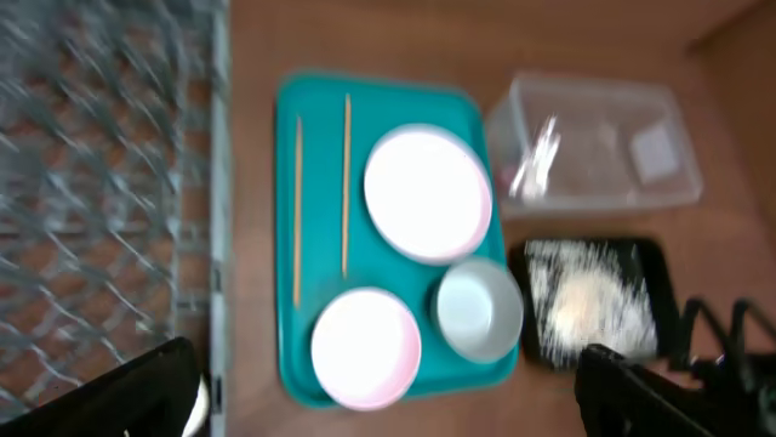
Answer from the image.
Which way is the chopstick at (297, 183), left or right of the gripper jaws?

Compared with the jaws, the chopstick at (297, 183) is off to the left.

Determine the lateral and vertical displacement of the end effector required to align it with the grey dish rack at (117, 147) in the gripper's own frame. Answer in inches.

The in-plane displacement from the gripper axis to the grey dish rack at (117, 147) amounts to 11.4 inches to the left and 1.7 inches down.

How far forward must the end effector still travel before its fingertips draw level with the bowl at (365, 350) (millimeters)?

To be level with the bowl at (365, 350), the gripper must still advance 258 millimeters.

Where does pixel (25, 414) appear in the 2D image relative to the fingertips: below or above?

Pixel (25, 414) appears below the fingertips in the 2D image.

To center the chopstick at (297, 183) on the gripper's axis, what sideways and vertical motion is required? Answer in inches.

The sideways and vertical offset from the gripper's axis to the chopstick at (297, 183) is 4.4 inches to the left and 4.0 inches down.

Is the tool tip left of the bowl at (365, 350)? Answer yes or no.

no

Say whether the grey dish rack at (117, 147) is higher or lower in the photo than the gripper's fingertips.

The grey dish rack at (117, 147) is higher in the photo.

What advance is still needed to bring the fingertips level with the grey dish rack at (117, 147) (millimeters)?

For the fingertips to be even with the grey dish rack at (117, 147), the arm must advance 335 millimeters.

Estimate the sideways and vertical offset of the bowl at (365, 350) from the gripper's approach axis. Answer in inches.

In the gripper's own frame, pointing the fingers straight at the bowl at (365, 350) calls for a shift of 1.0 inches to the left and 9.9 inches down.

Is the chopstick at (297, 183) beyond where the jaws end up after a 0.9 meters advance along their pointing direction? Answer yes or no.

no

